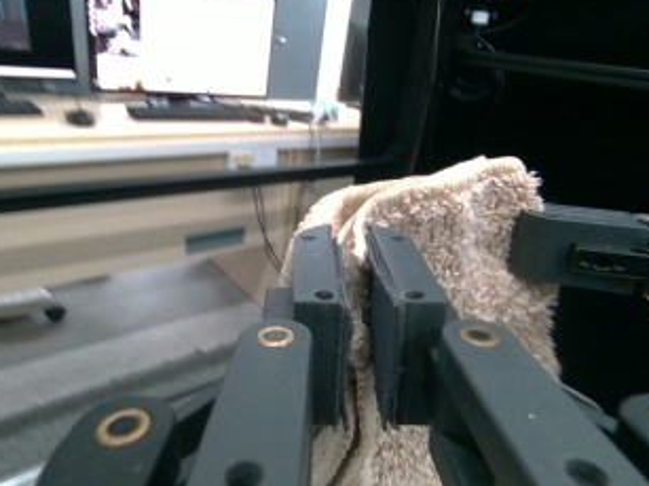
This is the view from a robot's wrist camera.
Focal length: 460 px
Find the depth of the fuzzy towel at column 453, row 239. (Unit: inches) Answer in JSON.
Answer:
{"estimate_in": 5.9}
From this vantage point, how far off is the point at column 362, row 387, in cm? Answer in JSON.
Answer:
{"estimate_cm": 9.1}
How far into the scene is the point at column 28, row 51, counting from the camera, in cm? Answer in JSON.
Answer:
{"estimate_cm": 126.5}
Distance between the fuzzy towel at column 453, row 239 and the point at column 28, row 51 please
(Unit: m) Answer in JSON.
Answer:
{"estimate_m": 1.533}
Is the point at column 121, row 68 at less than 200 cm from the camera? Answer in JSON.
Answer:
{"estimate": true}
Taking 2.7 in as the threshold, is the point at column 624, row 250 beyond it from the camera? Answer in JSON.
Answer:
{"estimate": true}
